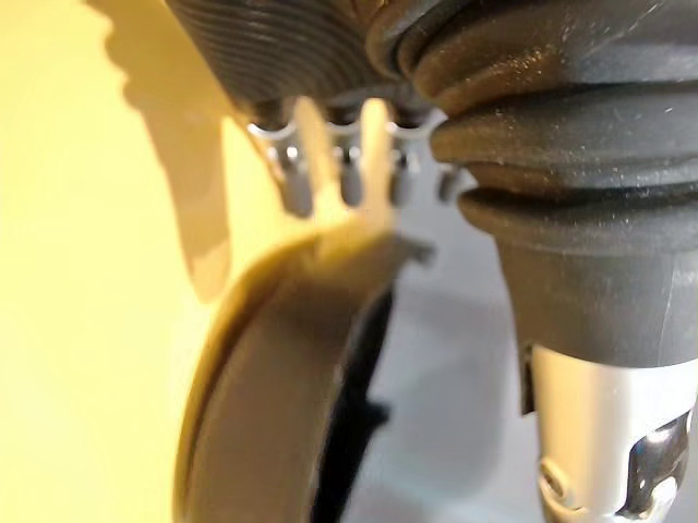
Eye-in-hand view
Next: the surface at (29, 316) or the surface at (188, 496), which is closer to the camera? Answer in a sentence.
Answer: The surface at (29, 316) is closer to the camera.
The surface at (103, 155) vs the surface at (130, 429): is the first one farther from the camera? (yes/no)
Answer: no
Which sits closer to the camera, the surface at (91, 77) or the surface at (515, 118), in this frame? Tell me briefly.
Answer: Looks like the surface at (515, 118).
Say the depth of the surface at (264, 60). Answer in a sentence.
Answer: It's about 8.4 centimeters away.
